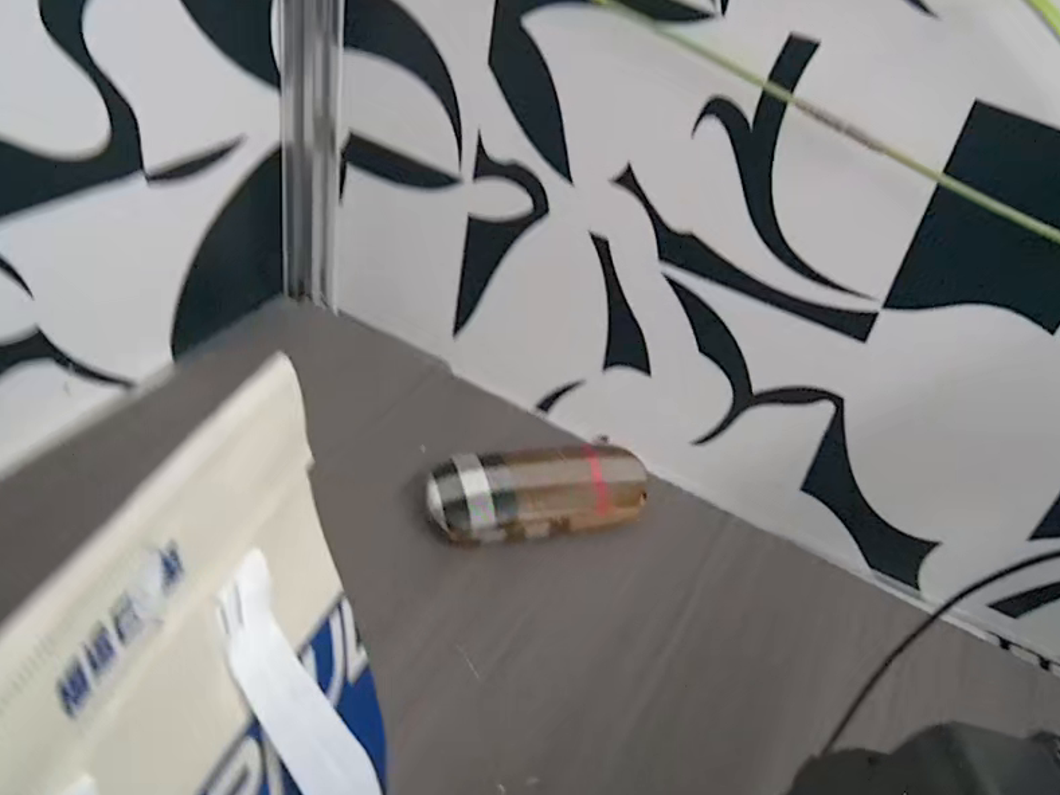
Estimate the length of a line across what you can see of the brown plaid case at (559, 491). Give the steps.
Actual size ≈ 16.7 cm
Edge pixels: (420, 504), (649, 483)
Size in pixels = sqrt((649 - 420)^2 + (504 - 483)^2) = 230 px
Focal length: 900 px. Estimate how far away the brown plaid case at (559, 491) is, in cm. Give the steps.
Distance from the camera = focal length * actual size / size in pixels = 900 * 16.7 / 230 = 65.3 cm
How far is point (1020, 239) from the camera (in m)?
0.574
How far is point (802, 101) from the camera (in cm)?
58.5
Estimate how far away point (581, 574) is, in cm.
61.6
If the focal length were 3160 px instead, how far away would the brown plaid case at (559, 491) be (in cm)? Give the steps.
Distance from the camera = focal length * actual size / size in pixels = 3160 * 16.7 / 230 = 229.4 cm
